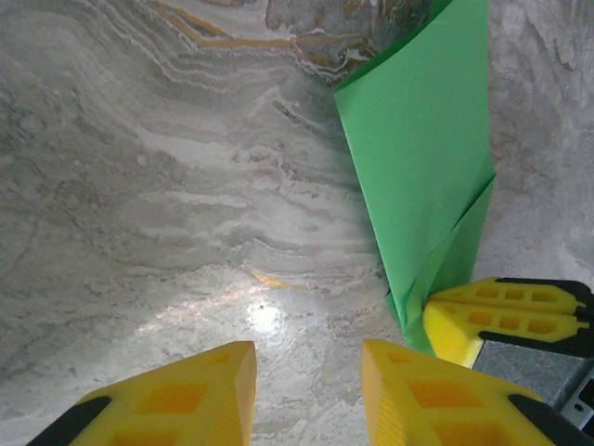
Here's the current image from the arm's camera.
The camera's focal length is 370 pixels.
From where the picture was taken, the sheet at pixel x=422, y=167 is about 15.2cm away.
As for point x=122, y=151 and point x=550, y=399, the farther away is point x=550, y=399.
Looking through the camera, point x=424, y=124 is about 14.6cm away.
The 3D distance between point x=550, y=399 and the sheet at pixel x=422, y=167 comes to 10.2cm.
In this image, the depth of point x=250, y=25 is roughly 10.7cm.
Of point x=148, y=59 and point x=330, y=425, the camera is closer to point x=148, y=59.
